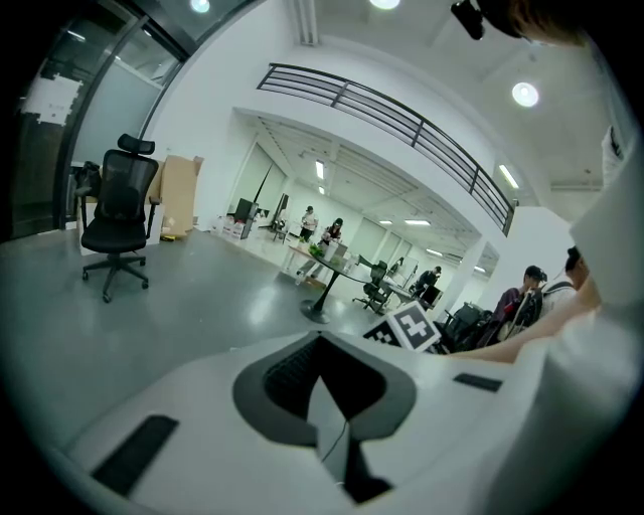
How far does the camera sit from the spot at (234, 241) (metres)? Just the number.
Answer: 2.995
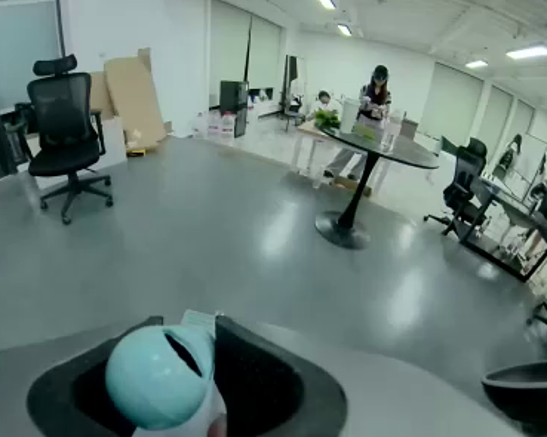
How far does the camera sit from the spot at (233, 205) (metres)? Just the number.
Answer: 1.742
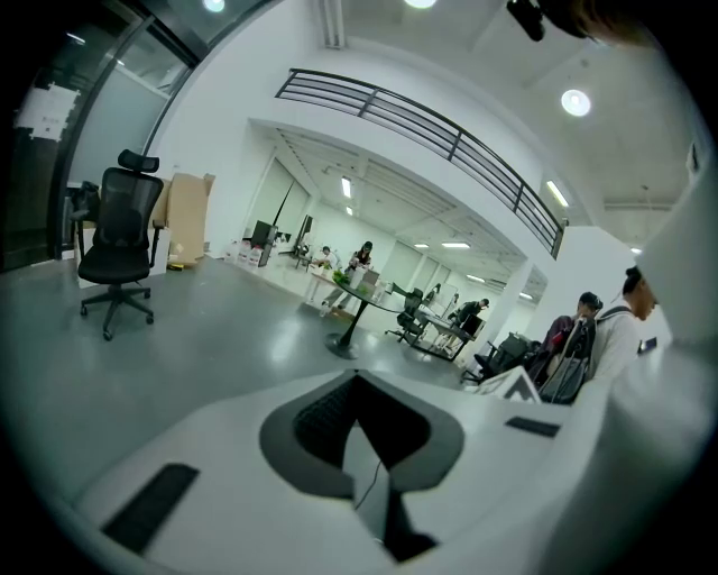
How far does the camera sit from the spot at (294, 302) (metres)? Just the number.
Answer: 2.381
